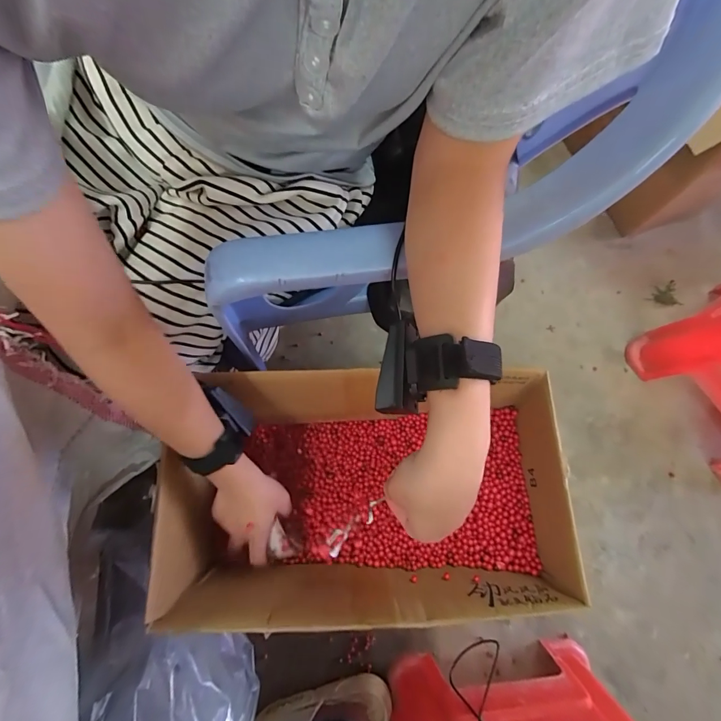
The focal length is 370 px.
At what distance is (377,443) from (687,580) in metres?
0.791

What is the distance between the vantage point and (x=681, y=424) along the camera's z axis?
0.869 meters

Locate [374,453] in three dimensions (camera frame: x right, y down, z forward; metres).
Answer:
(0.020, 0.132, 0.522)

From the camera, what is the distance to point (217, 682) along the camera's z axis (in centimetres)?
60.5

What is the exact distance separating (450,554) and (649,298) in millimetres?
940

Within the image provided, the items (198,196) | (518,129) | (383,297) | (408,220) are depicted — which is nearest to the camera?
(518,129)

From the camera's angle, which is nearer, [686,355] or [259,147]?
[259,147]

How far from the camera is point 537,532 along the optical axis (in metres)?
0.444

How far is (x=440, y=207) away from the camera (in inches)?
9.41

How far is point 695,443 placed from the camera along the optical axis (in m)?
0.862

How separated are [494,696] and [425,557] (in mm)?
343

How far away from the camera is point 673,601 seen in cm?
75.5

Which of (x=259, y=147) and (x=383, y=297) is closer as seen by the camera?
(x=259, y=147)

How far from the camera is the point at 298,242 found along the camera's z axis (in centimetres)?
28.2

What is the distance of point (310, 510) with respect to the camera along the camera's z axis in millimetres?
509

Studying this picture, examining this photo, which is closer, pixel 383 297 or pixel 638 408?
pixel 383 297

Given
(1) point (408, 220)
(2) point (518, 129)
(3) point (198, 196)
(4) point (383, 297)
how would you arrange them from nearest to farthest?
(2) point (518, 129) < (1) point (408, 220) < (3) point (198, 196) < (4) point (383, 297)

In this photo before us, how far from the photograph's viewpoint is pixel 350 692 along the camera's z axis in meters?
0.690

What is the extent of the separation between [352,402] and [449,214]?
29.4 centimetres

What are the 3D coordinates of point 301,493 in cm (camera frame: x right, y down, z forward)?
(-8.3, 18.9, 52.0)

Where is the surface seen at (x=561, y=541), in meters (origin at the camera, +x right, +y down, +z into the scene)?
(0.218, 0.197, 0.400)

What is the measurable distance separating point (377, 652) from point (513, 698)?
258 mm

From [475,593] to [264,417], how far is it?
1.062ft
